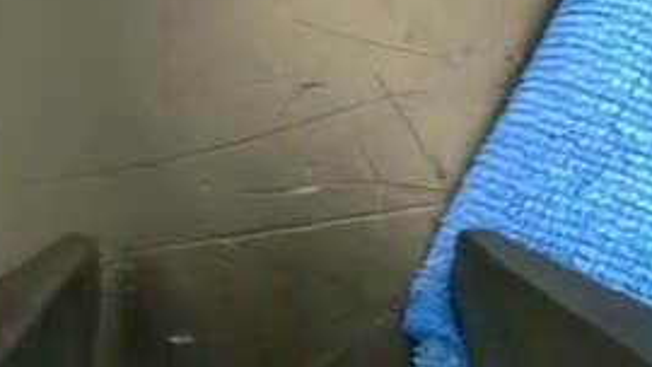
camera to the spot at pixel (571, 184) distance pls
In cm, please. about 11.1 cm
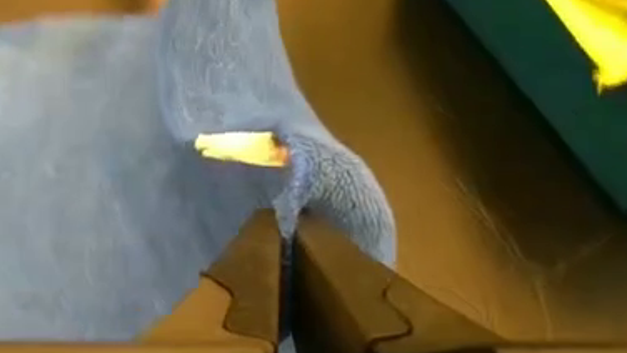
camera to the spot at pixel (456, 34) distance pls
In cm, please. about 30.6 cm
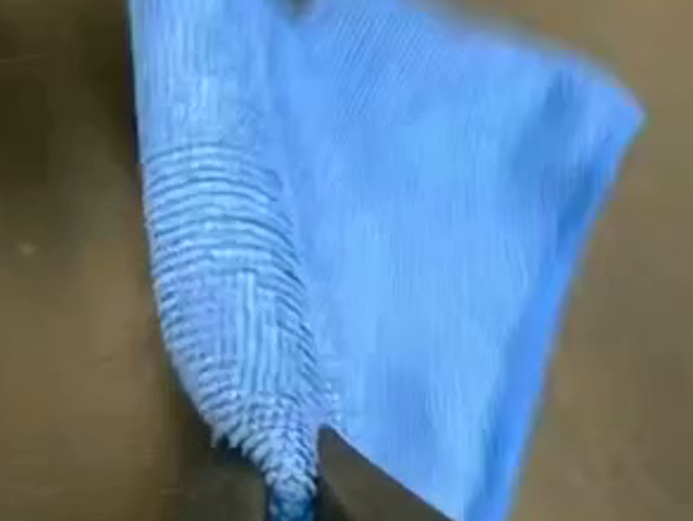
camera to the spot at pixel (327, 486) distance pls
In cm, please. about 8.4 cm
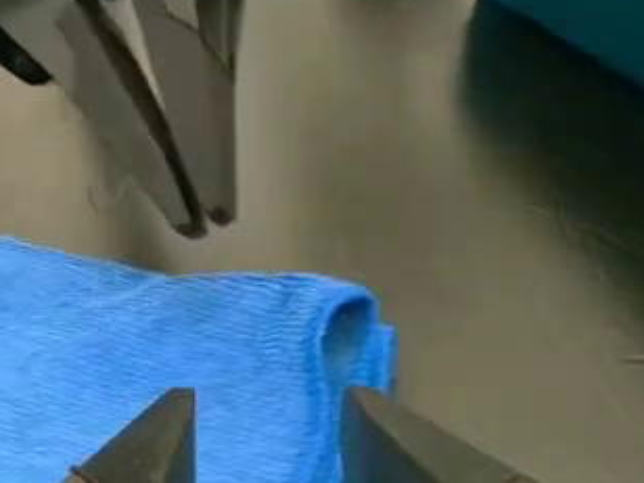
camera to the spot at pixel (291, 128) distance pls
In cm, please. about 28.3 cm
